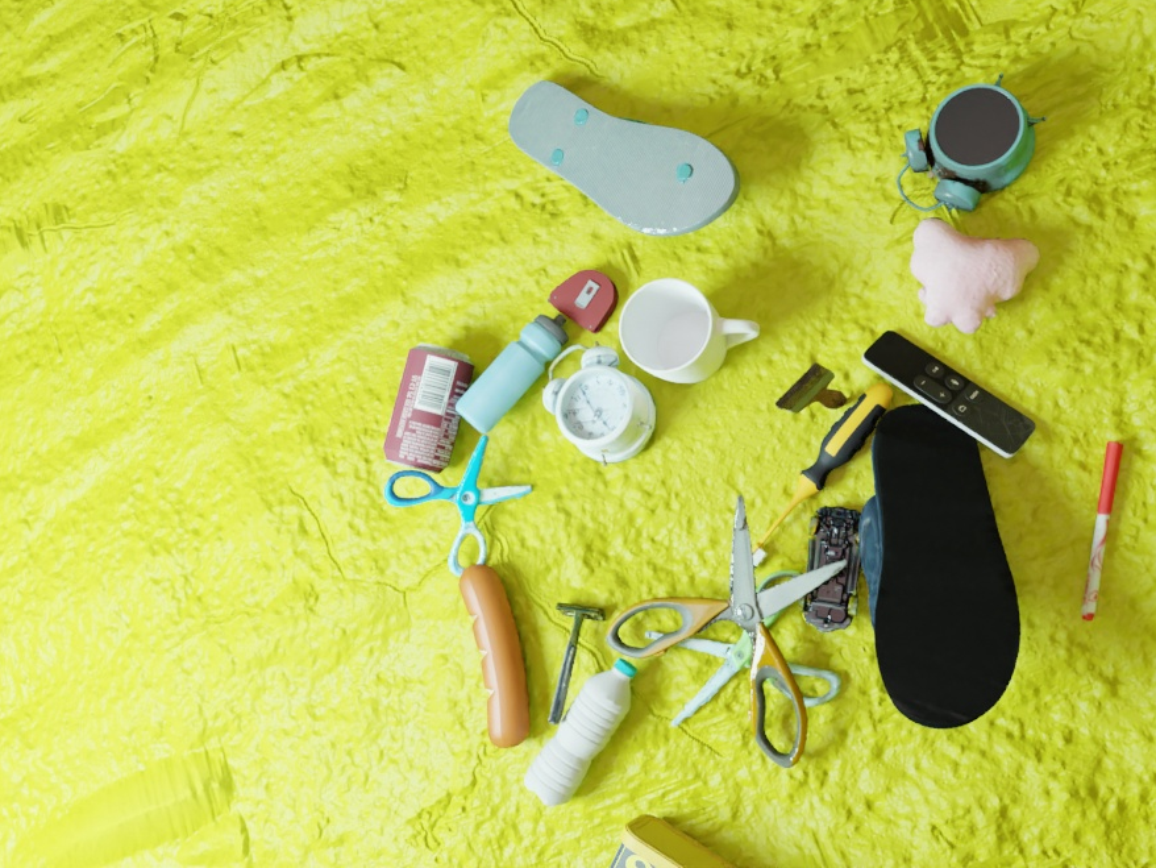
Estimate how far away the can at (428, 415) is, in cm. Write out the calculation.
Endpoints: (445, 348), (412, 468)
Actual size ≈ 11.6 cm
Apparent size = √((445 − 412)² + (468 − 348)²) = 124 px
Focal length ≈ 1210 px
Depth = focal length × actual size ÷ apparent size = 1210 × 11.6 ÷ 124 = 113.2 cm
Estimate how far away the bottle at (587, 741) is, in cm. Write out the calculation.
Endpoints: (630, 662), (539, 799)
Actual size ≈ 14.1 cm
Apparent size = √((630 − 539)² + (799 − 662)²) = 164 px
Depth = focal length × actual size ÷ apparent size = 1210 × 14.1 ÷ 164 = 104.0 cm
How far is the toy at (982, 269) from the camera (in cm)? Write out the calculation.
Endpoints: (913, 232), (1038, 262)
Actual size ≈ 10.6 cm
Apparent size = √((1038 − 913)² + (262 − 232)²) = 129 px
Depth = focal length × actual size ÷ apparent size = 1210 × 10.6 ÷ 129 = 99.4 cm
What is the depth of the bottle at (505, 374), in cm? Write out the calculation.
Endpoints: (563, 317), (467, 422)
Actual size ≈ 13.1 cm
Apparent size = √((563 − 467)² + (422 − 317)²) = 142 px
Depth = focal length × actual size ÷ apparent size = 1210 × 13.1 ÷ 142 = 111.6 cm
